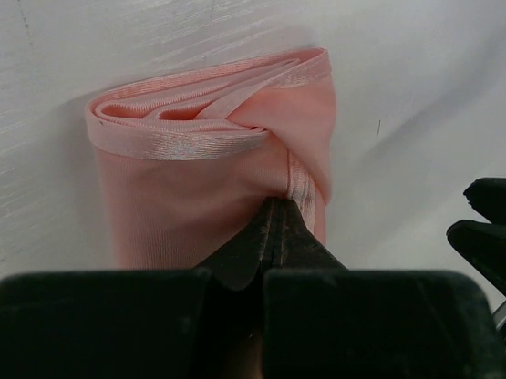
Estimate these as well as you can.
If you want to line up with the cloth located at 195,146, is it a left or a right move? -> Left.
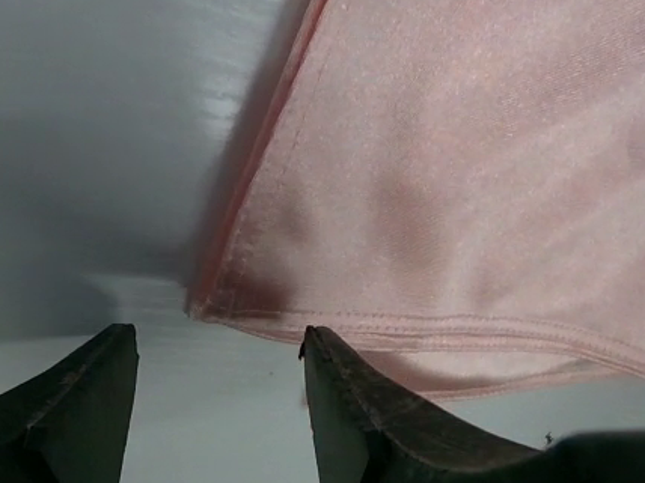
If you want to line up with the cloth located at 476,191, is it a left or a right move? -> Right.
